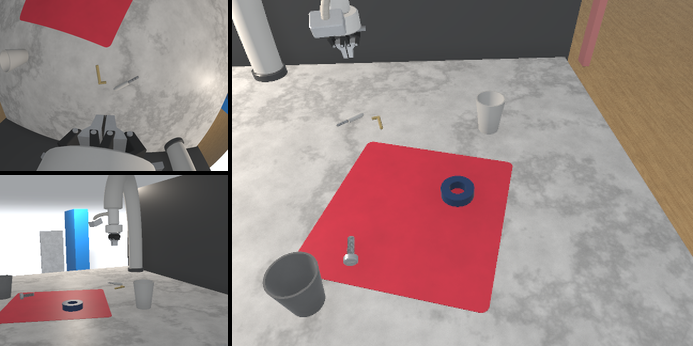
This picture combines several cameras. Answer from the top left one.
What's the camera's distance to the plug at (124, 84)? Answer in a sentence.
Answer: The estimated depth of the plug at (124, 84) from the camera is 26.7 centimeters.
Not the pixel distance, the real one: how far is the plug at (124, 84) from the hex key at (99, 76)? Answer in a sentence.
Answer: The segment joining the plug at (124, 84) and the hex key at (99, 76) has a length of 6.7 centimeters.
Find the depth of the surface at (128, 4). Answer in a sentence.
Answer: The surface at (128, 4) lies at roughly 20.2 centimeters from the camera.
